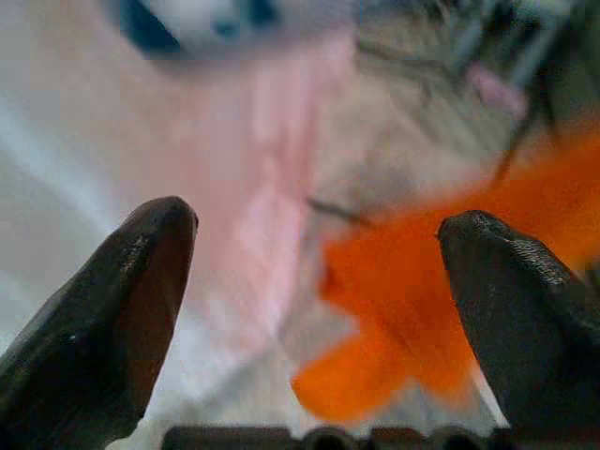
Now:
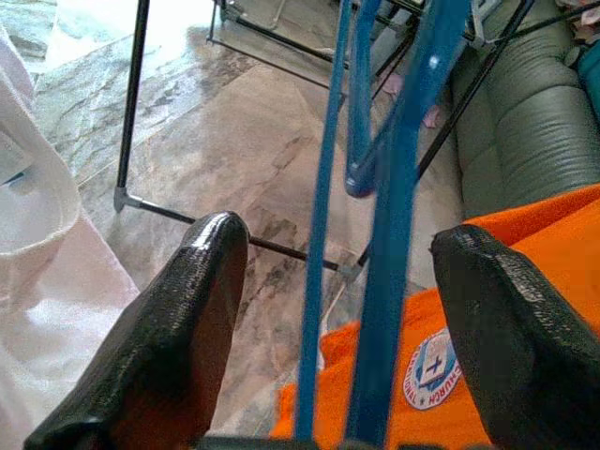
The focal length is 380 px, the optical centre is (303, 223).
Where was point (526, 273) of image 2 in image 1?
on the gripper
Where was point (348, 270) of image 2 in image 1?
hidden
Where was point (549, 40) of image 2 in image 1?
out of view
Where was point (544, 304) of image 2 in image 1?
on the gripper
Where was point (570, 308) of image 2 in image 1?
on the gripper
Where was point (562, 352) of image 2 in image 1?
on the gripper
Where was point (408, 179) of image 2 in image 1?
moved
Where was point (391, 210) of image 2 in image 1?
moved
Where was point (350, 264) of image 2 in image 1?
hidden
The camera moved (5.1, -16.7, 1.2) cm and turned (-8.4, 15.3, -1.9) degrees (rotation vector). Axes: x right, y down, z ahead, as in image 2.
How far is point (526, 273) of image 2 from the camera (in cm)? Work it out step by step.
Same point in image 1: it moves with the camera, so can't triangulate
Depth ≈ 7.2 cm
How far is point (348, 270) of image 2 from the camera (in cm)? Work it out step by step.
Same point in image 1: hidden, so can't triangulate
Depth ≈ 93.9 cm
